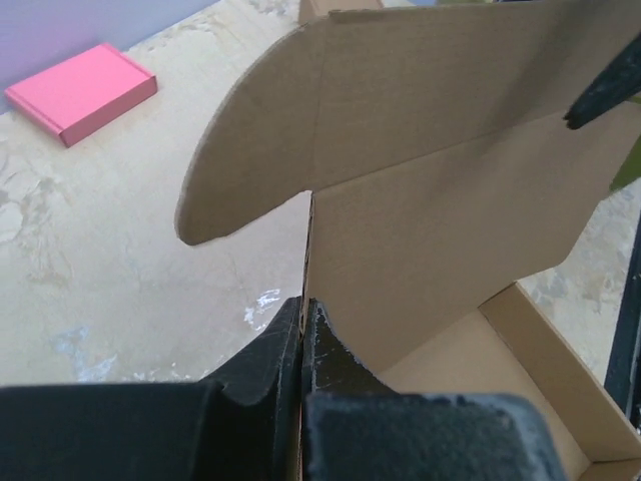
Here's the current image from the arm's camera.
Between the spot at pixel <375, 306> and the spot at pixel <111, 58>, the one closer to the camera is the spot at pixel <375, 306>.
Measured from the camera, the spot at pixel <514, 162> is 21.6 cm away.
The distance of the spot at pixel <111, 58> from the spot at pixel <101, 458> is about 54.1 cm.
